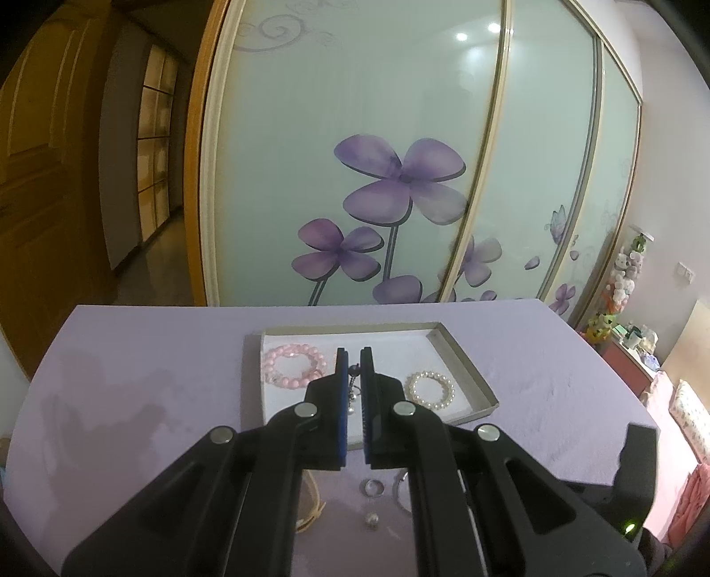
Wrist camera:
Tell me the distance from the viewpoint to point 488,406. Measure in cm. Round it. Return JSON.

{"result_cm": 32}

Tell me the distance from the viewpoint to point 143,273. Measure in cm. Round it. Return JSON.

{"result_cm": 176}

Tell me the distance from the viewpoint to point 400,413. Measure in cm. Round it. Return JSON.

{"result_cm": 8}

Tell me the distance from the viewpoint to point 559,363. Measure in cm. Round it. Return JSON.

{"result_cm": 44}

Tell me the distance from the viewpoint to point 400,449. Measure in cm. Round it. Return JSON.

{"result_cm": 7}

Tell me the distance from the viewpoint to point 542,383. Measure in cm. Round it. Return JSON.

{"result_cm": 38}

